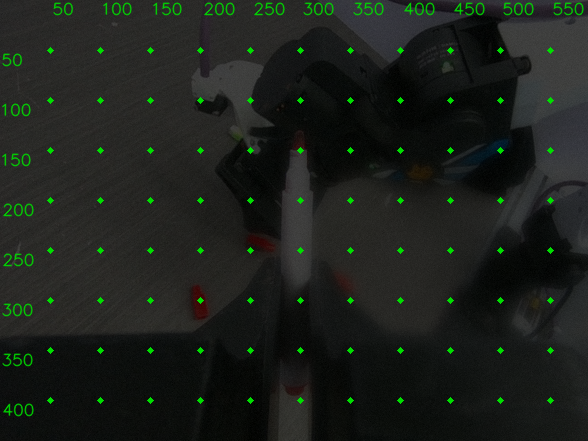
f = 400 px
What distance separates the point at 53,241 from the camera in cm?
The depth is 38.5 cm.
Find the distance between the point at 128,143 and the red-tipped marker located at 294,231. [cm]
Best guess: 41.2 cm.
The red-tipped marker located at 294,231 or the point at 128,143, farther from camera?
The point at 128,143 is more distant.
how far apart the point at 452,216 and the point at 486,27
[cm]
38.8 cm
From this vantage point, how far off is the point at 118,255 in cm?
It's roughly 39.9 cm from the lens.
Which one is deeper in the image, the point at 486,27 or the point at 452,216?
I think the point at 452,216.
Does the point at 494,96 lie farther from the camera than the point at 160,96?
no
